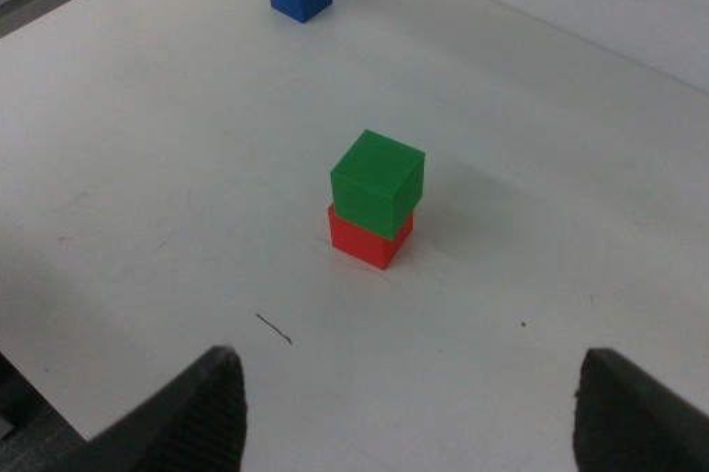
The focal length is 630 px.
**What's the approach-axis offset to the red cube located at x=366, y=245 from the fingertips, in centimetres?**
35.9 centimetres from the fingertips.

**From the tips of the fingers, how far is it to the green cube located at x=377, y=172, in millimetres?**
The fingertips are 331 millimetres from the green cube located at x=377, y=172.

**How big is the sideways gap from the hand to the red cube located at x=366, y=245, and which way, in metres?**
Looks like 0.017 metres left.

